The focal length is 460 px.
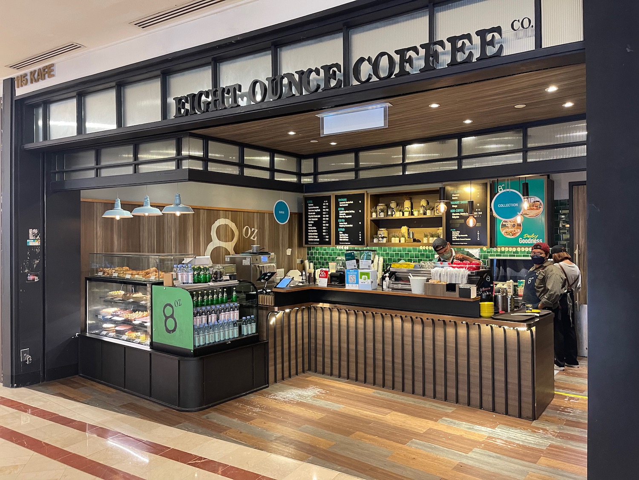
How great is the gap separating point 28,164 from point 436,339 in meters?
5.84

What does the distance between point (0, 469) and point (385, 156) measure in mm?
5808

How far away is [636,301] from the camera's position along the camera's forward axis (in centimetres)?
242

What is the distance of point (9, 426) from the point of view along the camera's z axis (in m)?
4.80

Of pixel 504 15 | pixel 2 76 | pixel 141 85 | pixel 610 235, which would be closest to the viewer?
pixel 610 235

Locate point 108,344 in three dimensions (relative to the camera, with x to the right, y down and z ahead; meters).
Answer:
(-2.81, 1.39, 6.17)

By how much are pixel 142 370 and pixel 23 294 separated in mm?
2037

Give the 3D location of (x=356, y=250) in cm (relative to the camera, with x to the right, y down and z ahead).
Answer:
(72, 21, 908)

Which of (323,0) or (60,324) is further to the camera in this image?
(60,324)

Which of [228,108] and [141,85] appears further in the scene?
[141,85]

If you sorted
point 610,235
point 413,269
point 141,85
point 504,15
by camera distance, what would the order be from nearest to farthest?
point 610,235 < point 504,15 < point 141,85 < point 413,269

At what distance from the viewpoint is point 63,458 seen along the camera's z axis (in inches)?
160

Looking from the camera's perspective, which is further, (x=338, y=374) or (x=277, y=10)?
(x=338, y=374)

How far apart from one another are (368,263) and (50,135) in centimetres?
456

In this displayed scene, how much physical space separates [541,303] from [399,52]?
4.87 metres

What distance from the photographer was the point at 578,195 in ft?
24.3

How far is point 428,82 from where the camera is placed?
3213 mm

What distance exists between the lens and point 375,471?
380 centimetres

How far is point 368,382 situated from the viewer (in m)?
6.11

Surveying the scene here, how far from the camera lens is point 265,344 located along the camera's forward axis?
601cm

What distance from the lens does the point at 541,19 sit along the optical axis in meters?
2.83

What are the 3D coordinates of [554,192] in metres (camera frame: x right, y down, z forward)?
(3.88, -0.78, 7.62)

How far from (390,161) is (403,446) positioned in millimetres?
4130
